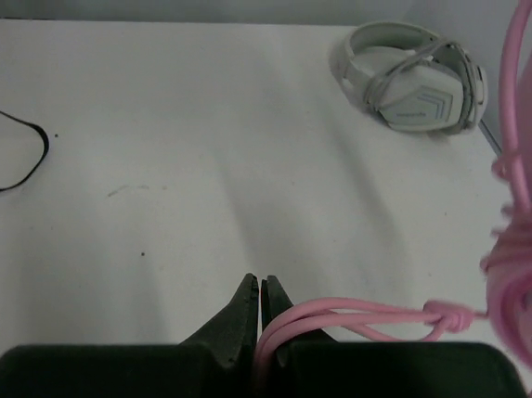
Would you mind estimating how wide the headphones at pixel column 412, row 76 is, in millimeters? Leave out the unit.
211
